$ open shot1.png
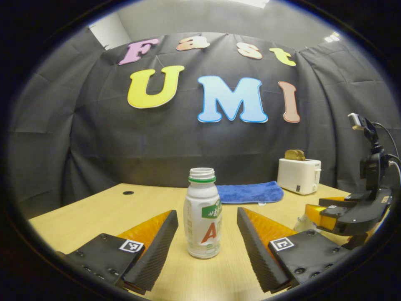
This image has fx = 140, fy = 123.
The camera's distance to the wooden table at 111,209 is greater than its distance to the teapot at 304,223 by 182 mm.
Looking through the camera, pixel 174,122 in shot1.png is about 661 mm away.
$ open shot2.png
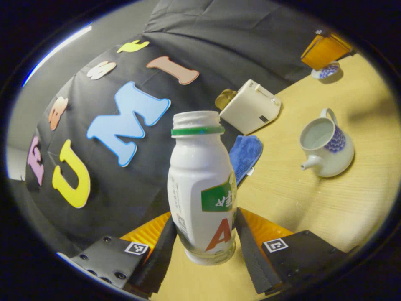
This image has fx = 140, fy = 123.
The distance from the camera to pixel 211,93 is 591 mm.
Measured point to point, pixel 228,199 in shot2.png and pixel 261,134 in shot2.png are 449 mm apart.
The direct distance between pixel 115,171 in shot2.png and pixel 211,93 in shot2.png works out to 597 mm.
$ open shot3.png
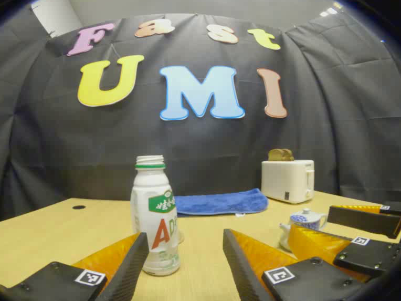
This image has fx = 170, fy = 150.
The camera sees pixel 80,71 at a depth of 651 mm.
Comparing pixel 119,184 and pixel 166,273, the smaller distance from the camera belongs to pixel 166,273.
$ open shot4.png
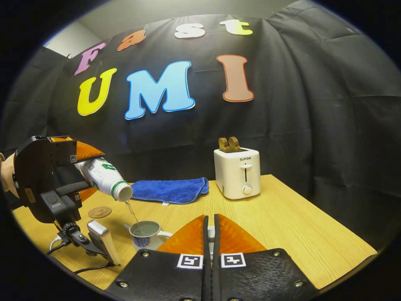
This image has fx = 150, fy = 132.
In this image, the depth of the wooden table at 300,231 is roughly 193 mm.
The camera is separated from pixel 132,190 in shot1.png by 609 mm.
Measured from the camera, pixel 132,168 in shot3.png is 649 mm away.
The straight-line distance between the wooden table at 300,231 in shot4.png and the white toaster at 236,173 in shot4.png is 264 mm.
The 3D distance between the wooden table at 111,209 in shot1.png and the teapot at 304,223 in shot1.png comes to 597 mm.
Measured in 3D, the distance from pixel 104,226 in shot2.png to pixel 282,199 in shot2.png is 787 mm.
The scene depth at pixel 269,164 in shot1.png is 650 mm.
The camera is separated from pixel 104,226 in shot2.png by 448 mm.
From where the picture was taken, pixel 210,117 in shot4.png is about 638 mm away.
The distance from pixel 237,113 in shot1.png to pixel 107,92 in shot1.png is 867 mm.
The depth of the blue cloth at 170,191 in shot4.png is 481 mm.
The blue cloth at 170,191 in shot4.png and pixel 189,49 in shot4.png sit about 806 mm from each other.
